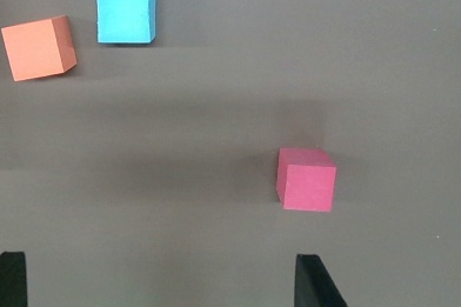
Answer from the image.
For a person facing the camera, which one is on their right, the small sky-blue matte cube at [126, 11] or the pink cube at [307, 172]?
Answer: The small sky-blue matte cube.
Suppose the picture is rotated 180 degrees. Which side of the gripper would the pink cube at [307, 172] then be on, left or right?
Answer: Left.
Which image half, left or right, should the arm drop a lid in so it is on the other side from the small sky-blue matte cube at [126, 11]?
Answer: Right.
